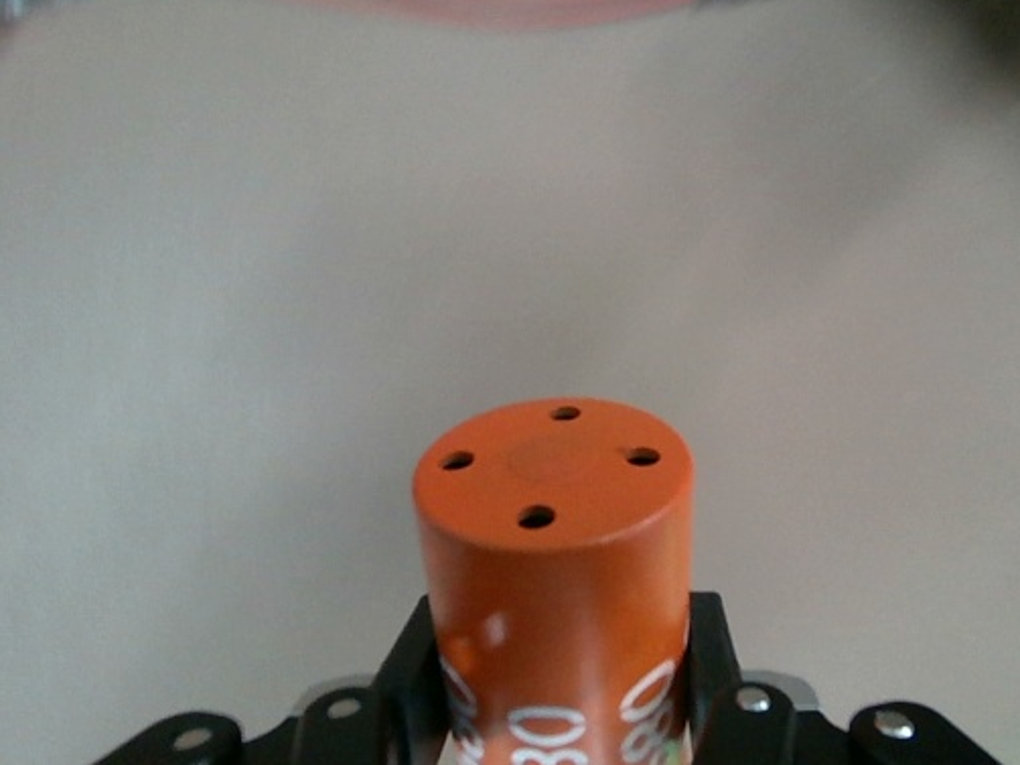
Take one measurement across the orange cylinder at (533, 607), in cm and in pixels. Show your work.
Actual size ≈ 4.0 cm
Opposite edges: (432, 607), (688, 607)
Size in pixels = 688 − 432 = 256 px
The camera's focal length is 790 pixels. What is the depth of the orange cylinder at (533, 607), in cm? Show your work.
Depth = focal length × actual size ÷ size in pixels = 790 × 4.0 ÷ 256 = 12.3 cm
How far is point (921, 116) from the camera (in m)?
0.286
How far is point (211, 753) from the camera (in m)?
0.104
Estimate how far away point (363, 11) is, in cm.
25.1
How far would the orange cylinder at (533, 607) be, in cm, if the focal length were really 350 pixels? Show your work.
Depth = focal length × actual size ÷ size in pixels = 350 × 4.0 ÷ 256 = 5.5 cm
